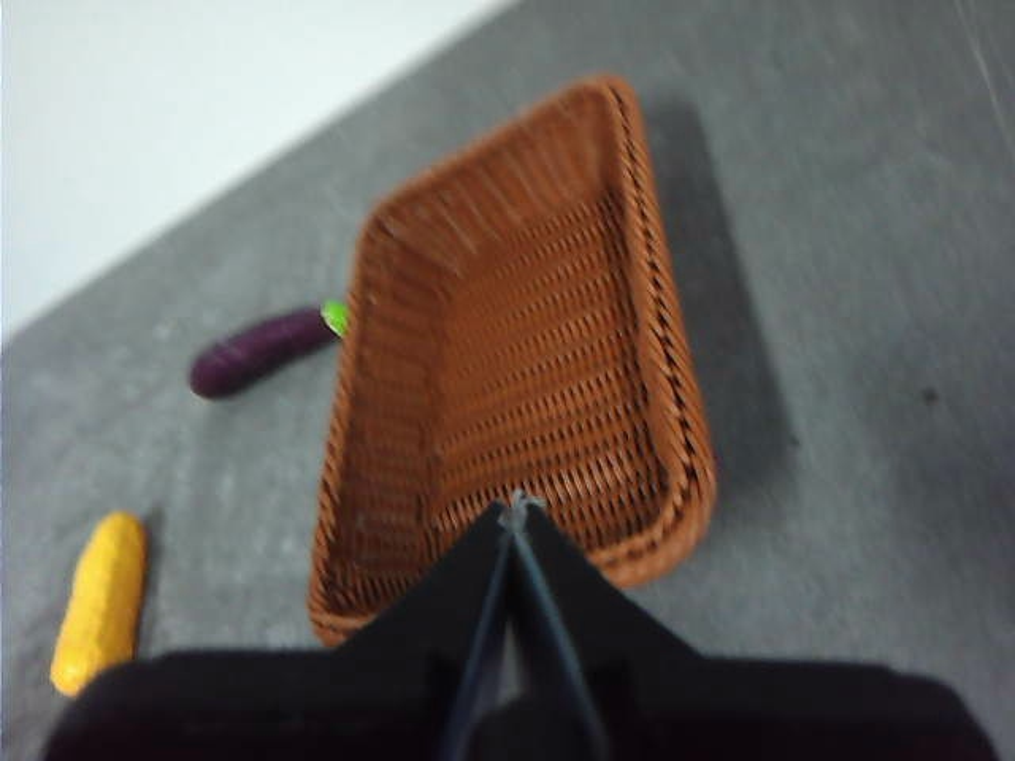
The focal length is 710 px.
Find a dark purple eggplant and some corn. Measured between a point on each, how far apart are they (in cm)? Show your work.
Dark purple eggplant: pixel (262, 347), depth ≈ 51.9 cm
Corn: pixel (100, 622), depth ≈ 45.5 cm
Difference in the image plane ≈ 19.4 cm
Depth difference = 51.9 − 45.5 = 6.4 cm
Total distance = √(difference in the image plane² + depth difference²) = √(19.4² + 6.4²) = 20.4 cm
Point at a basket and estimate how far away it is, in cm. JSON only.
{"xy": [516, 357], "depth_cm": 39.6}
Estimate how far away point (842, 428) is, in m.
0.292
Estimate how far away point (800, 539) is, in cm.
28.0
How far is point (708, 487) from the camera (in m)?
0.246
